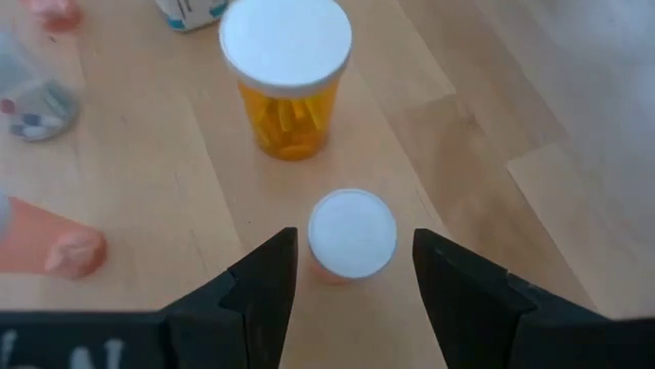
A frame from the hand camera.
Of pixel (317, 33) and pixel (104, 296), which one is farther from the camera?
pixel (104, 296)

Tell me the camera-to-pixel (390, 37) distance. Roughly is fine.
20 centimetres

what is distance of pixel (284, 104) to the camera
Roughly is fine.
12 centimetres

